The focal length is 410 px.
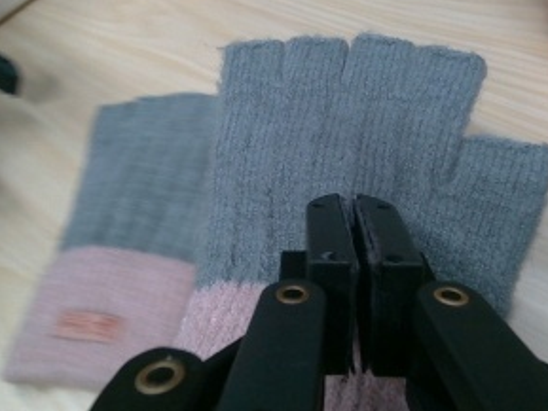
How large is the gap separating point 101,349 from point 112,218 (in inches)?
2.38

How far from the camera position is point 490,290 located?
4.23 inches

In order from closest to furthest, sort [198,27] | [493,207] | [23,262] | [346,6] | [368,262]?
1. [368,262]
2. [493,207]
3. [23,262]
4. [346,6]
5. [198,27]

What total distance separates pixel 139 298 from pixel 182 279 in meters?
0.019

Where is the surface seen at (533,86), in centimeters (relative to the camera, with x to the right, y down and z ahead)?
(13.1, -6.0, 19.5)

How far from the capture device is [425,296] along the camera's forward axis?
0.068m

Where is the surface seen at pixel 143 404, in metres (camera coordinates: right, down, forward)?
(-0.016, 0.025, 0.053)

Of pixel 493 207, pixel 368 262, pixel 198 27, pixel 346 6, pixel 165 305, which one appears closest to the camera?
pixel 368 262

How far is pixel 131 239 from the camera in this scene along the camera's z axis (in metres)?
0.194

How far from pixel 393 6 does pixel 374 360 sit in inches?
9.18

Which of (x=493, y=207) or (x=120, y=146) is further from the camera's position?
(x=120, y=146)

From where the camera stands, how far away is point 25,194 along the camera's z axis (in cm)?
24.1

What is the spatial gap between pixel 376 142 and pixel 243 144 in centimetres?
4.6

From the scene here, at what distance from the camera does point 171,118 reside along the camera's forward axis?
0.758ft

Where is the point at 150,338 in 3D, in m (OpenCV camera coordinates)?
(-0.049, 0.053, 0.169)

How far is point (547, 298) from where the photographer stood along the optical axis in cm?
14.9

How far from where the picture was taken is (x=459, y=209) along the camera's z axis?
0.379 ft

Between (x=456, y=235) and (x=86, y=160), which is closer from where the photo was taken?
(x=456, y=235)

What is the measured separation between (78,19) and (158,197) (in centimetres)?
20.1

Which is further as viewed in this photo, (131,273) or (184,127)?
(184,127)

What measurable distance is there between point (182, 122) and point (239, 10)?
4.03 inches

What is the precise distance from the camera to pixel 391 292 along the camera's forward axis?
74 mm

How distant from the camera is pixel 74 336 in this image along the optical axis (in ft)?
0.579
